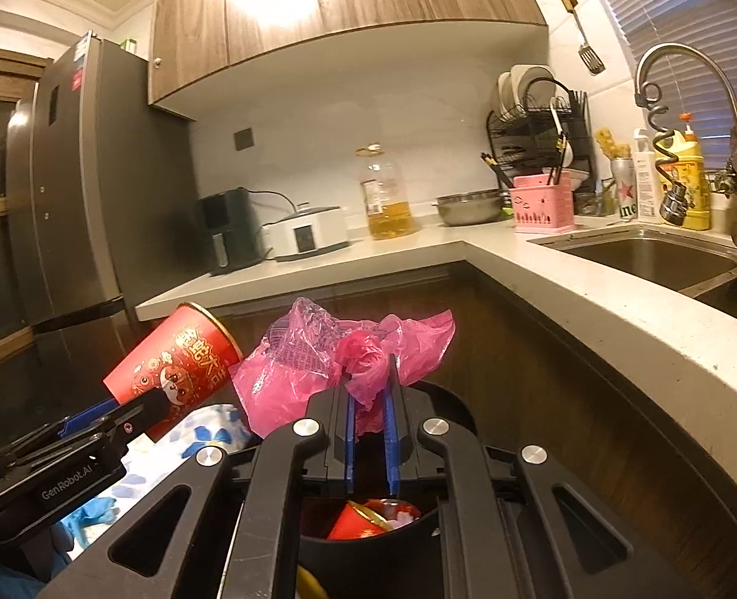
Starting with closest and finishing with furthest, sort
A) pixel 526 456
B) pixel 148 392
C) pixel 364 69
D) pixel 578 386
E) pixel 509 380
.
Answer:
pixel 526 456 < pixel 148 392 < pixel 578 386 < pixel 509 380 < pixel 364 69

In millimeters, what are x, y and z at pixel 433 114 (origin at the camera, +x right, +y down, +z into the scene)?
(270, -770, 1147)

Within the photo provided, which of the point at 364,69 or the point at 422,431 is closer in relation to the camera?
the point at 422,431

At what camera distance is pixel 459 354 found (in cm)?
82.5

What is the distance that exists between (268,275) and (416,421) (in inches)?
29.99

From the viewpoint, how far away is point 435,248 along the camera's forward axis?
2.399 feet

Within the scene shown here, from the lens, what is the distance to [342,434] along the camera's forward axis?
84 mm

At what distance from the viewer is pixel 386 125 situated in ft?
3.837

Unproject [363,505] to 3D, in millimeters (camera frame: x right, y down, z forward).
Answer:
(-8, 301, 393)

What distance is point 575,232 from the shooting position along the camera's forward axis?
1.917ft

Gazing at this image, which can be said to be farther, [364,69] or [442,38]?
[364,69]

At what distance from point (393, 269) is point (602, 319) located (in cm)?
55.7

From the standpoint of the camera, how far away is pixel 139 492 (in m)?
0.283

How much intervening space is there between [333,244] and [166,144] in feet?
2.755

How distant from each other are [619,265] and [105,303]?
136.3 cm

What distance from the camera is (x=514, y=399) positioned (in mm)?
584

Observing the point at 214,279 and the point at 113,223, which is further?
the point at 214,279

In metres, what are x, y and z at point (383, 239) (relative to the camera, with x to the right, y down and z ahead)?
(0.052, -0.204, 1.067)

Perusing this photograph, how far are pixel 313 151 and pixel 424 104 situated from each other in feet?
1.674

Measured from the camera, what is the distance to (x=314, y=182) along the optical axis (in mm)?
1236

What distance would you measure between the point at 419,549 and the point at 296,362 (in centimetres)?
17.8

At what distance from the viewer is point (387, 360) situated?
0.415 feet

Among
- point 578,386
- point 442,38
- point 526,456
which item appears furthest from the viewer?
point 442,38
